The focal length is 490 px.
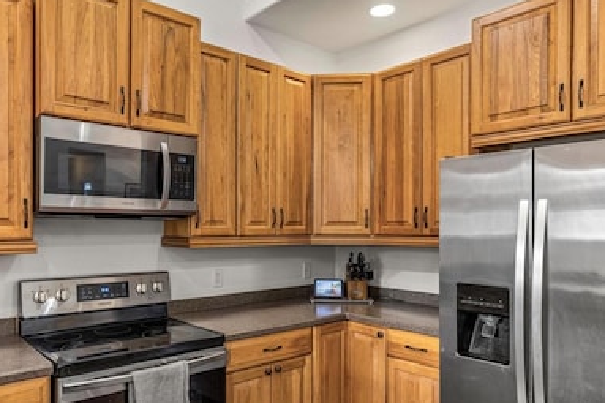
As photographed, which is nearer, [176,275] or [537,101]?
[537,101]

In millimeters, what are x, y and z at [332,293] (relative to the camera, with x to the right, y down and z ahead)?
(198, 637, 3350)

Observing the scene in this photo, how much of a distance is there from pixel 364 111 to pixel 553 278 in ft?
5.45

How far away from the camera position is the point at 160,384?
195 centimetres

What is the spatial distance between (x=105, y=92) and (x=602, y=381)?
235cm

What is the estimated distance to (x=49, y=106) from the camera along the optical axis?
201 cm

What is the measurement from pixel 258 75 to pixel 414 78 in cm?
94

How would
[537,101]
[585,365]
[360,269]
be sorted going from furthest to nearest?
[360,269] → [537,101] → [585,365]

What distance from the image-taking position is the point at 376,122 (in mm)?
3208

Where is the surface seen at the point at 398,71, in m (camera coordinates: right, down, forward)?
(0.58, -0.80, 3.13)

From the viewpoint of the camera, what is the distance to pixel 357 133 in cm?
326

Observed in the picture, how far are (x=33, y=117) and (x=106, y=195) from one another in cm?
45

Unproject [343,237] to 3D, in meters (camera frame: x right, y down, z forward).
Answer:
(0.26, 0.24, 3.22)

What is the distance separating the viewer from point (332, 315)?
2844mm

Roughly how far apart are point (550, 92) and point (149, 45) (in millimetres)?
1893

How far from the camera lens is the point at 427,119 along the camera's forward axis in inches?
117

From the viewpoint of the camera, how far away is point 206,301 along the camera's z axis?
2.95 meters

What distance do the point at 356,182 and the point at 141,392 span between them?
74.6 inches

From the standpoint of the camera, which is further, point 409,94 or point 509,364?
point 409,94

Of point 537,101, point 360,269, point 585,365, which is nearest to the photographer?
point 585,365

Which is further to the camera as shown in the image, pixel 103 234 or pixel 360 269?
pixel 360 269

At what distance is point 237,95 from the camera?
9.43 ft

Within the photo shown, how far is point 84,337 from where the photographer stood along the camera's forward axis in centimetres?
215
